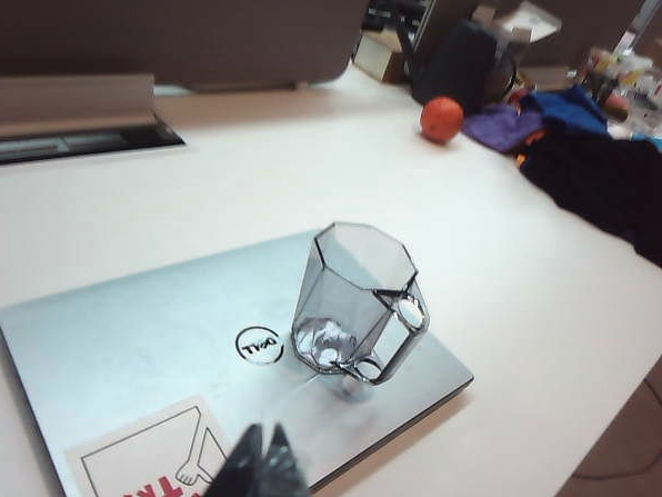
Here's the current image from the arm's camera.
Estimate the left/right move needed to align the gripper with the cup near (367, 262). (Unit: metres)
0.047 metres to the right, roughly.
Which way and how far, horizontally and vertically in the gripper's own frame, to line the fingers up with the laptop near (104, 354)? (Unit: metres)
You'd move 0.145 metres to the left and 0.169 metres down.
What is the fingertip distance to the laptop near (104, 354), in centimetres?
Roughly 30.9 centimetres.
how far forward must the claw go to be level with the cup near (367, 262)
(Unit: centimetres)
About 27.9 centimetres along the axis.
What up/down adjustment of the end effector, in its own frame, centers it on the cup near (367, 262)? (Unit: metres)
The TCP, moving up or down in the gripper's frame to center on the cup near (367, 262), needs to go 0.130 metres down.
